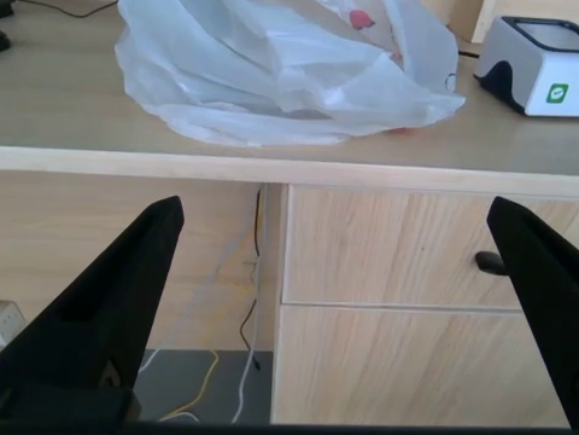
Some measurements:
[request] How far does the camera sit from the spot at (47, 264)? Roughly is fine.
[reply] It's 977 mm away.
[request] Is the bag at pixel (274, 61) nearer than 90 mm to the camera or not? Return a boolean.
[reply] false
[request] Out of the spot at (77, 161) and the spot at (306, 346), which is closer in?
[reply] The spot at (77, 161), I think.
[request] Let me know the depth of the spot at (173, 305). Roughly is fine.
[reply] Close to 1064 mm.
